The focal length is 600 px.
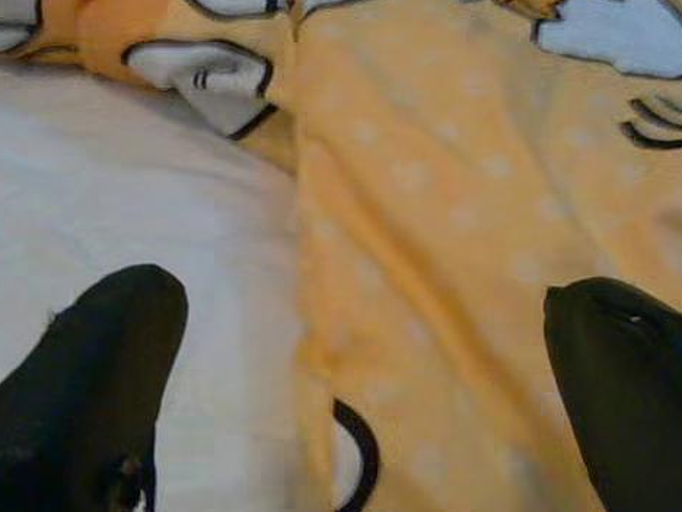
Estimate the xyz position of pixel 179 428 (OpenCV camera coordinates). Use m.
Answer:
(-0.064, 0.068, 0.233)

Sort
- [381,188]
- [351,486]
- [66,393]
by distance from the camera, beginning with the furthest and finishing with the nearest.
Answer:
[381,188] → [351,486] → [66,393]

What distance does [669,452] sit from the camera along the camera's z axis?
0.231 feet

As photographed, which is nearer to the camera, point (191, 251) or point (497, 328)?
point (497, 328)

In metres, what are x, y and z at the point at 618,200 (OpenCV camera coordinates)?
(0.102, -0.020, 0.223)

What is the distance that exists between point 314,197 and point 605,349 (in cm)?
16.7

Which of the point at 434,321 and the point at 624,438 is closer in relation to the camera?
the point at 624,438

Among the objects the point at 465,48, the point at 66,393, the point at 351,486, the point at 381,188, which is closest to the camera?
the point at 66,393

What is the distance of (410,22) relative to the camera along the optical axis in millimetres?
288

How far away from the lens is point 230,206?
31.4cm

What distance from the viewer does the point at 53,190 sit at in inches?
12.69

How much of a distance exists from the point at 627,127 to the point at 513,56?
6.0cm

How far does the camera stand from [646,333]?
0.08 m

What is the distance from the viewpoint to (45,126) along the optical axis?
0.36 meters

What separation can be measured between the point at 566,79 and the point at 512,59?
26 mm

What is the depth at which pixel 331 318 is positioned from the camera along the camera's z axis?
8.56 inches

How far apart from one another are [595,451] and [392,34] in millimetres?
234

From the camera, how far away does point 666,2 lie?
16.86 inches

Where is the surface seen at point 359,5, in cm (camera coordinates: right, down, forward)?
(0.9, -12.8, 30.1)

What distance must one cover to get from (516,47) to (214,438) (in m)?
0.23

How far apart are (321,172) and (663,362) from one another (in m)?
0.18

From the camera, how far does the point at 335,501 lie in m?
0.19

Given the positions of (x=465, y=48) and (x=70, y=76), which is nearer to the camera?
(x=465, y=48)
